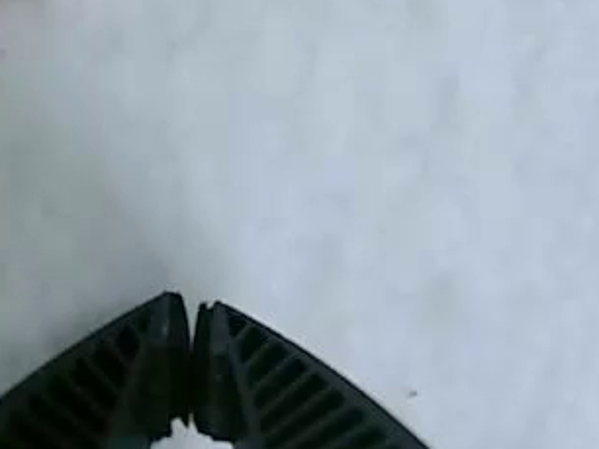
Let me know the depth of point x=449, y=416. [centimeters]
16.1 centimeters.
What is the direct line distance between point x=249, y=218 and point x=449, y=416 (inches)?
2.1 inches.
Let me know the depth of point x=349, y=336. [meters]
0.154 meters.
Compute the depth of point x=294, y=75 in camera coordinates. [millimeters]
147 millimeters.
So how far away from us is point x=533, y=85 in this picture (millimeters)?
162 millimeters.
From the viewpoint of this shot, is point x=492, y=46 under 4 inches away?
No.
